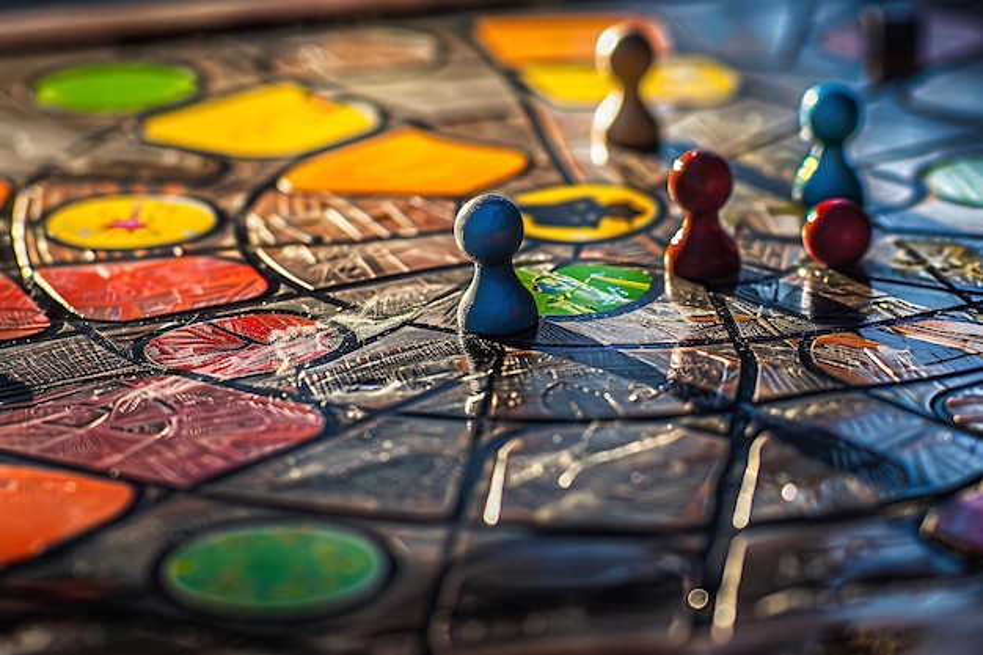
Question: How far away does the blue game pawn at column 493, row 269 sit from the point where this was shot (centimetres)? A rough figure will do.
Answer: 35 centimetres, roughly.

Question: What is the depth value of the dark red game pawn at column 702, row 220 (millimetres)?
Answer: About 371 millimetres.

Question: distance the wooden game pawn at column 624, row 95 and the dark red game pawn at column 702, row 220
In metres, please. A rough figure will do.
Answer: approx 0.07 metres

